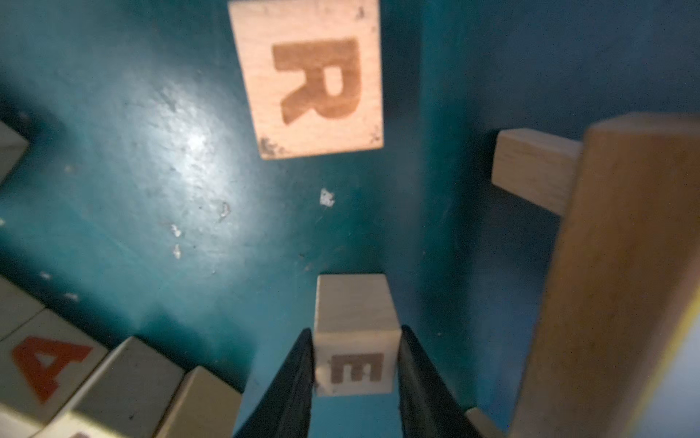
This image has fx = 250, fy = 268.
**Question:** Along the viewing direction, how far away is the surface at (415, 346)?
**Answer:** ~3.3 in

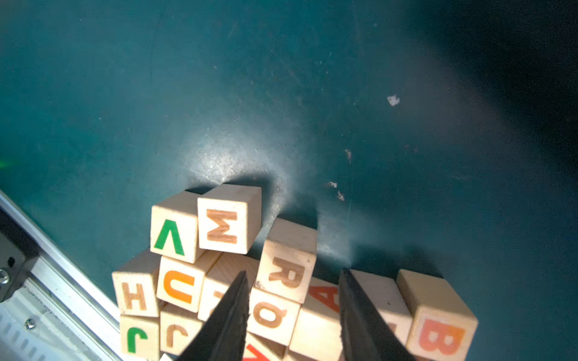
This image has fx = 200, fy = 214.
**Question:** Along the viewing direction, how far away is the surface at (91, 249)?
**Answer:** ~6.6 in

